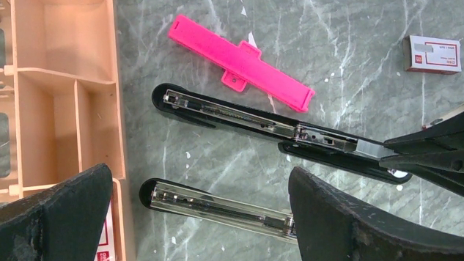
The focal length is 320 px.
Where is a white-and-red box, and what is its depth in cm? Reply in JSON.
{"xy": [431, 54], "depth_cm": 36.4}
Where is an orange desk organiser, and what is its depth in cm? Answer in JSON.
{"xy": [53, 89], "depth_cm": 26.2}
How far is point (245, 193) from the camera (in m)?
0.320
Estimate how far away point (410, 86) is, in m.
0.367
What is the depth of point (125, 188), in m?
0.256
